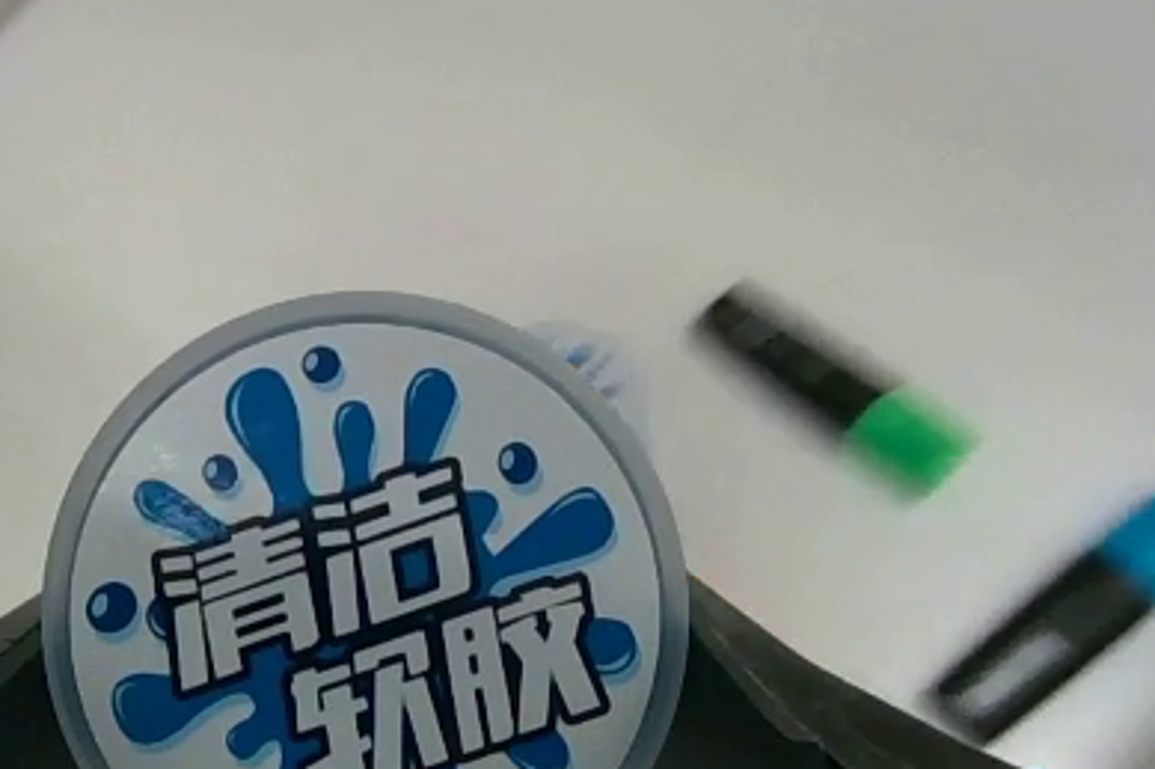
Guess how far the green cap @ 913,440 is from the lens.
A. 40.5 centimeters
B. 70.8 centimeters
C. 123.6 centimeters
A
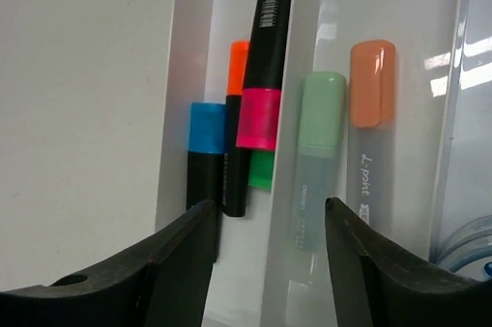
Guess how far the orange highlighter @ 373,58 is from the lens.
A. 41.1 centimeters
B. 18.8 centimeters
B
